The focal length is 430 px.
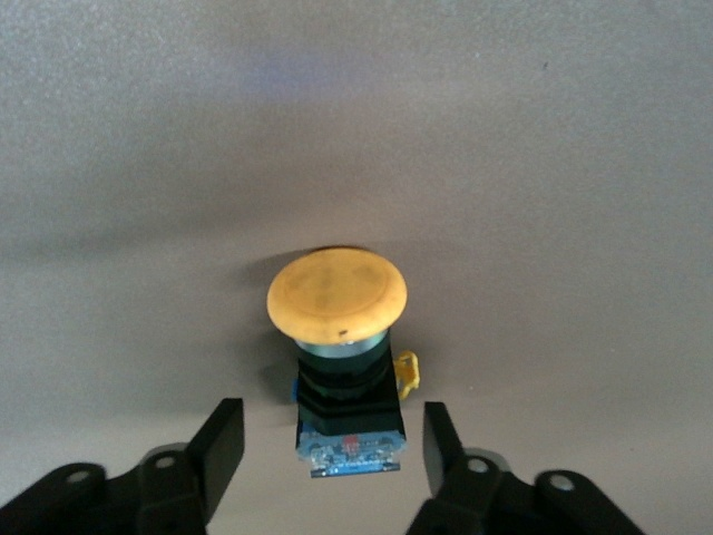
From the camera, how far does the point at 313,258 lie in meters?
0.13

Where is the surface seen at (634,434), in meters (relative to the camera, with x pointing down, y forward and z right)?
(0.073, 0.193, 0.124)

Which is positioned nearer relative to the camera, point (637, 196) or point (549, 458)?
point (637, 196)

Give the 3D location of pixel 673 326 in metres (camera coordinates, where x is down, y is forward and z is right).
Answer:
(0.020, 0.159, 0.116)

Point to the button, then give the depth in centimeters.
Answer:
(338, 368), 12.3 centimeters

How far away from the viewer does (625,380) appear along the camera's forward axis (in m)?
0.17

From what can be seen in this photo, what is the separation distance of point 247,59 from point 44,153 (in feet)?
0.20

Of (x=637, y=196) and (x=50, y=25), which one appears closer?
(x=50, y=25)

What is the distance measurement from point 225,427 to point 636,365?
15.6 cm

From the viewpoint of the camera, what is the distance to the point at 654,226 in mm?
135

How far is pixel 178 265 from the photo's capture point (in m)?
0.13

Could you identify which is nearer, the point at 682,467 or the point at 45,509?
the point at 45,509

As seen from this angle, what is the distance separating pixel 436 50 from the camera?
0.346 feet

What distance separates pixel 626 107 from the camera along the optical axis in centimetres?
11.5

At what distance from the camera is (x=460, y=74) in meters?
0.11

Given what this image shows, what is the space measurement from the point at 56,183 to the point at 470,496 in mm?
134

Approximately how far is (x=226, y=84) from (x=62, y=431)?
0.16 meters

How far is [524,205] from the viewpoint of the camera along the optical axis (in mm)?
129
